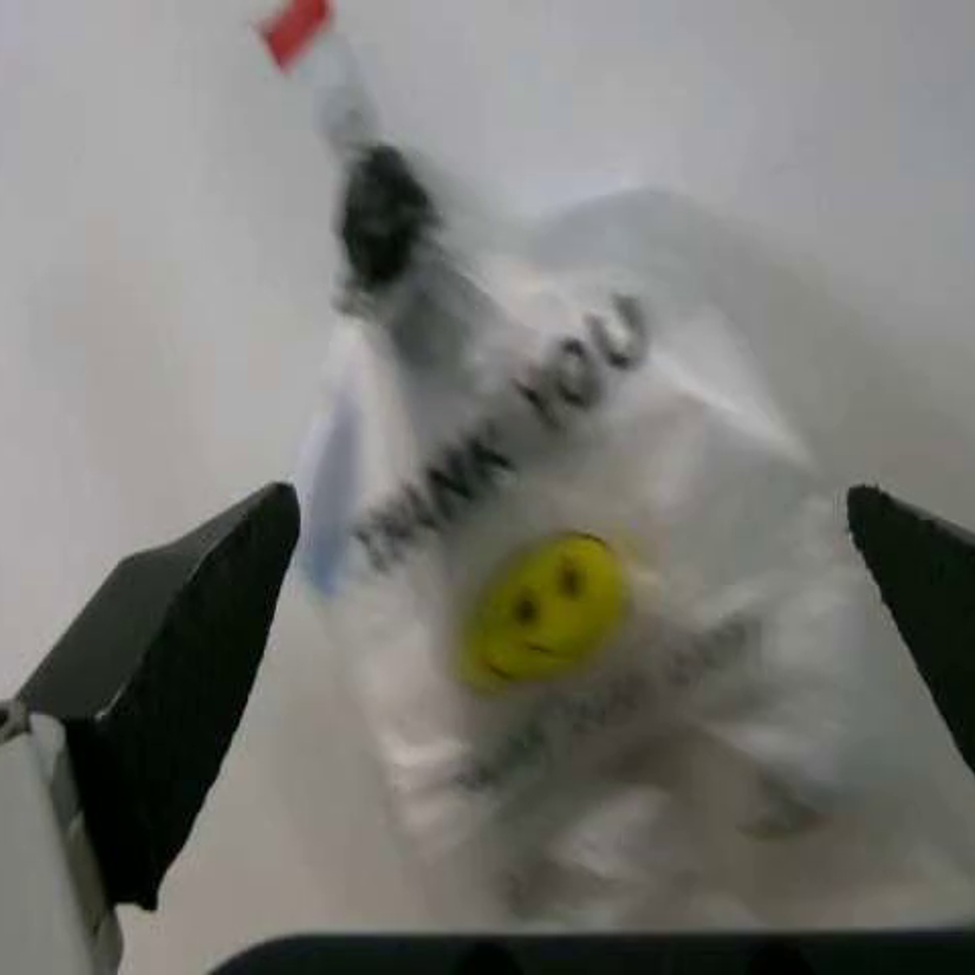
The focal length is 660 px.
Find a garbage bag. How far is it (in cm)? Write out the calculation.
Location: (567, 610)
Edges: (330, 631), (778, 405)
Apparent size = sqrt((778 - 330)^2 + (631 - 405)^2) = 502 px
Real size ≈ 32.9 cm
Distance from the camera = focal length * real size / apparent size = 660 * 32.9 / 502 = 43.3 cm
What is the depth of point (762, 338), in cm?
39.5
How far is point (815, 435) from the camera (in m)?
0.402
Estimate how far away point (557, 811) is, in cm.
43.8
